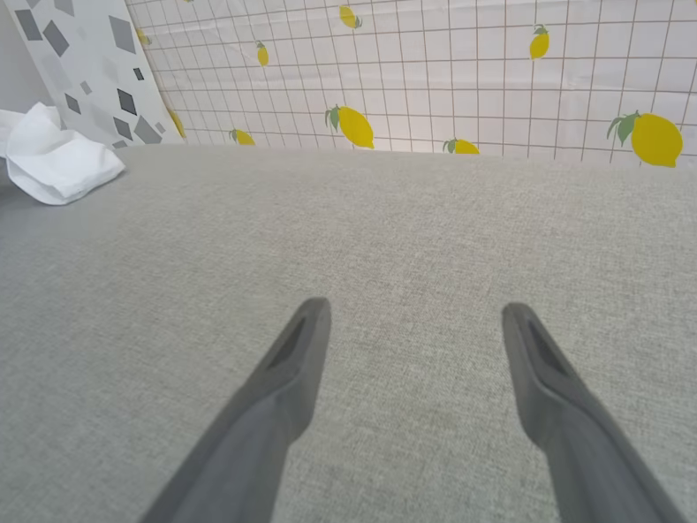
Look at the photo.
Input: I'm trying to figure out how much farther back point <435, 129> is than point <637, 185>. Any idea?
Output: 61.4 centimetres
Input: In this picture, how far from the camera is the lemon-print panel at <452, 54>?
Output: 78.4 centimetres
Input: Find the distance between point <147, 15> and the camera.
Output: 108.4 centimetres
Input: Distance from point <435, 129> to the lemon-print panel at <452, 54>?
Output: 14.6 centimetres
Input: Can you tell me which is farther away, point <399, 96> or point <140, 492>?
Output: Point <399, 96>
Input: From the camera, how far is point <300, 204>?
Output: 31.4 centimetres
